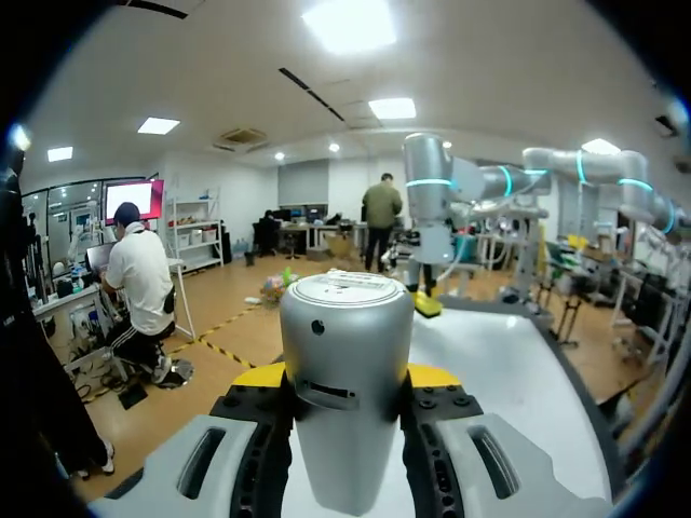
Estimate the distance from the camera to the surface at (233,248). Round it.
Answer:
16 ft or so.
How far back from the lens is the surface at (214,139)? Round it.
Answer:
Its depth is about 11 ft.
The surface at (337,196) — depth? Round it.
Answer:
The depth is 18 ft.
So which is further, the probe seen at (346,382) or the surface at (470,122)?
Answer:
the surface at (470,122)
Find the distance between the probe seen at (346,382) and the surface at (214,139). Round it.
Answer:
Just about 16 ft.
